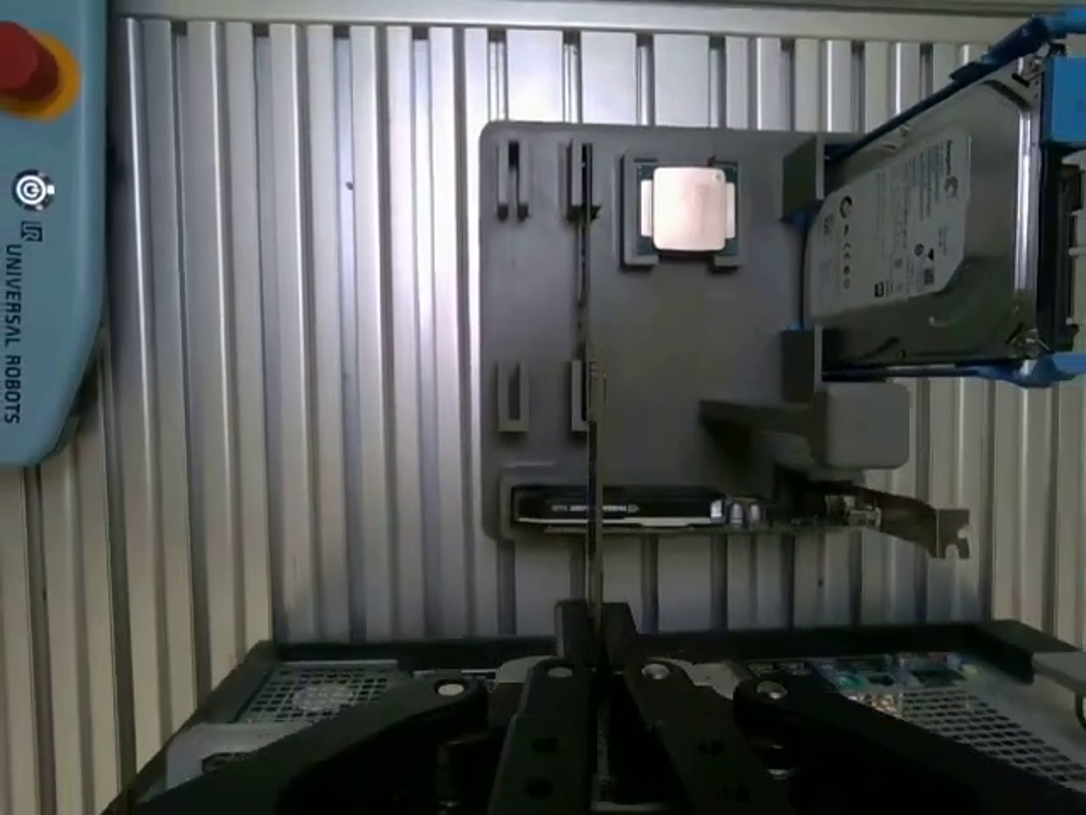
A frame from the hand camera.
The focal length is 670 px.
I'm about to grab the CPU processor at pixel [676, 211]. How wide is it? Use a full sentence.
For the CPU processor at pixel [676, 211], the width is 2 inches.
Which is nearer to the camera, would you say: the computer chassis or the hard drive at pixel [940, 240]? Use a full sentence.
In the depth comparison of the computer chassis and the hard drive at pixel [940, 240], the closer one is the computer chassis.
